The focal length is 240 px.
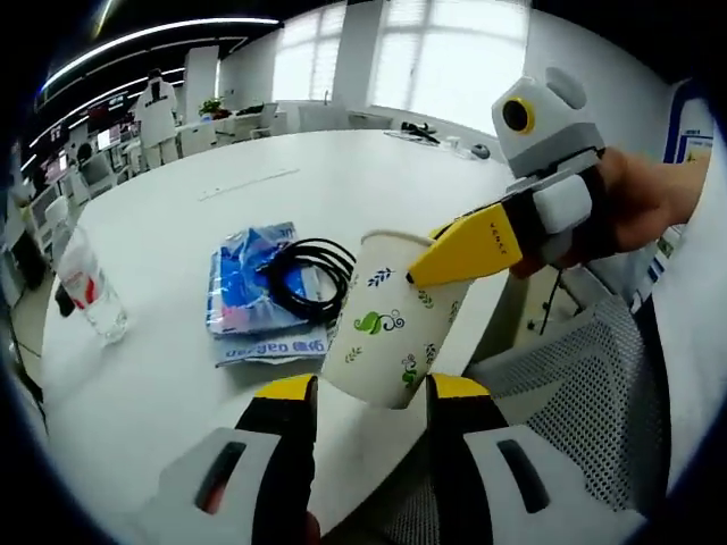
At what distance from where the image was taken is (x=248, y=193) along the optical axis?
46.0cm

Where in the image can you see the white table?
[159, 363]

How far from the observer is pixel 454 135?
210.7 centimetres

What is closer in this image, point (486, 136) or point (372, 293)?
point (372, 293)

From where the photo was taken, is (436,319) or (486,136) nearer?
(436,319)

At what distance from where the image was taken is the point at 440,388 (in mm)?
91

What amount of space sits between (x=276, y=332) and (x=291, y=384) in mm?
129

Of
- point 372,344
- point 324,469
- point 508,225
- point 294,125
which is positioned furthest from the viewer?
point 294,125

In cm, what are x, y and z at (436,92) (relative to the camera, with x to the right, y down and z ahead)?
(70.3, -192.5, 201.1)

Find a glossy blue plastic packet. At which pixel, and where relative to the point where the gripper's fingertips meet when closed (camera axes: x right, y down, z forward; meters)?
(252,293), offset (-0.107, -0.029, 0.078)

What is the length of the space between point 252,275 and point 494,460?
0.260m

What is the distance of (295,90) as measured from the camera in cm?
318.4

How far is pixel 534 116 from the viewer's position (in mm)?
102

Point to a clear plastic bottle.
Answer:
[89, 284]

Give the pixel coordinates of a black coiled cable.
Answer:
(316,277)

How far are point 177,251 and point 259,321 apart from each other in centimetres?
23.5

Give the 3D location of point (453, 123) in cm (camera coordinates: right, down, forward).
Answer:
(85.1, -152.8, 205.5)

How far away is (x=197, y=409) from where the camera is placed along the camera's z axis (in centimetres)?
14.3

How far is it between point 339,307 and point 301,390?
0.496 ft

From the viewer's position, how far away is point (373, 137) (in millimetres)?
1183

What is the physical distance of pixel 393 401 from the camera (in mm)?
104
